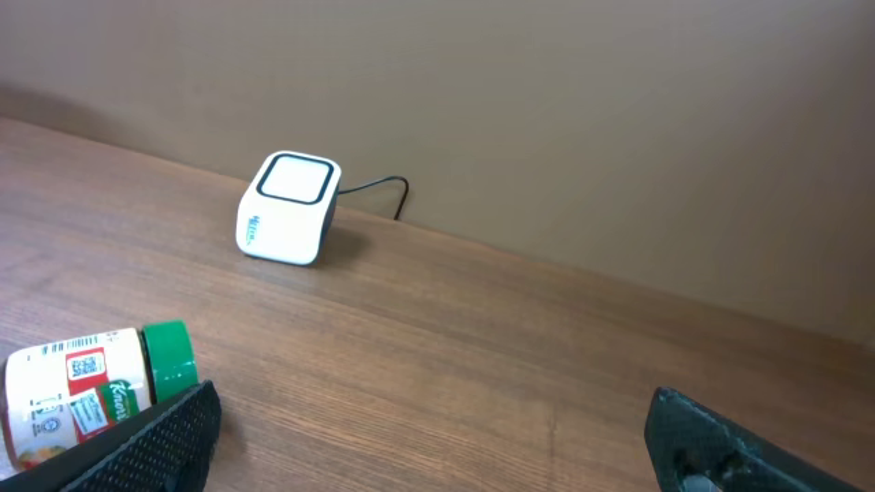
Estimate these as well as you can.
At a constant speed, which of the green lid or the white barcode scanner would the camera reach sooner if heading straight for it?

the green lid

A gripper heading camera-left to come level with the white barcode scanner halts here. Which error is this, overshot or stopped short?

stopped short

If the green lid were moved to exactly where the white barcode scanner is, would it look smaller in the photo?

yes

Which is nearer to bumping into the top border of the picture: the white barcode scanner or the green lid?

the white barcode scanner

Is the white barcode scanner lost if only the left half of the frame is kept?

no

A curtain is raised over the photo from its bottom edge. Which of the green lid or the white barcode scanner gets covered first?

the green lid

